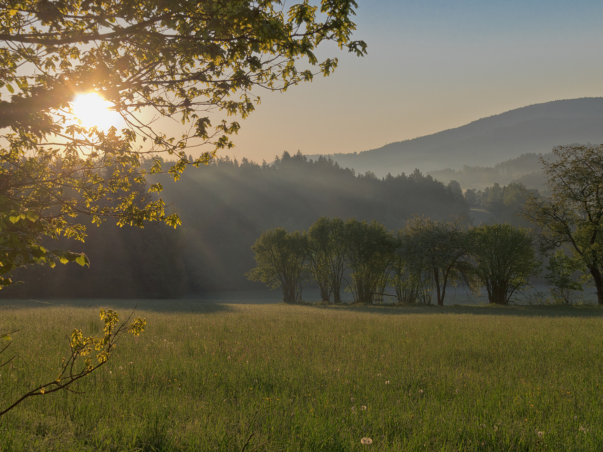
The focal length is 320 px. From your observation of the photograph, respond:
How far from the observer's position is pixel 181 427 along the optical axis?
13.3 feet

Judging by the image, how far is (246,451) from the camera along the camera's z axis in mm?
3629

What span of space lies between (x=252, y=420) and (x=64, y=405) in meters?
2.76

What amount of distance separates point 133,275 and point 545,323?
56.4 m

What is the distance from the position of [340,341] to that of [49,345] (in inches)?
311

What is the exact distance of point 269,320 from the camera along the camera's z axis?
15806 millimetres

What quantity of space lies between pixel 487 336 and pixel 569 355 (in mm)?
2882

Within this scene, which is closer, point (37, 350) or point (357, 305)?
point (37, 350)

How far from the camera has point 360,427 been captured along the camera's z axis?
4.44m

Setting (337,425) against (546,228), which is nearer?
(337,425)

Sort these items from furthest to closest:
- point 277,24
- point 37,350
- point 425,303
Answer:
point 425,303 > point 37,350 > point 277,24

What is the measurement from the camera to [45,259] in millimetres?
2640

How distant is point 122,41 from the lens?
4165 millimetres

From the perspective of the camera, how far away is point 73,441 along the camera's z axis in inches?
143

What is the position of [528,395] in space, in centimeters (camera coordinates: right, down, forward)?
(387, 290, 569)

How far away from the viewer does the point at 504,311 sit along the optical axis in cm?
2860

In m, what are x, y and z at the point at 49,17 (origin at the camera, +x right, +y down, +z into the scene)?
(-2.94, -2.43, 3.61)

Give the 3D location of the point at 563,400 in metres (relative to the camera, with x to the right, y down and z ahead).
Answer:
(4.36, 2.91, 5.56)

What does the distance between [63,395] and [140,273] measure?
57285 millimetres

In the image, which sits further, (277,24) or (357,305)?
(357,305)

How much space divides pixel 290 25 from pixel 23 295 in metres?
58.8

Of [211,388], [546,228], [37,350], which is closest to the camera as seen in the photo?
[211,388]

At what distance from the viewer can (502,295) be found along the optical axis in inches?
1489
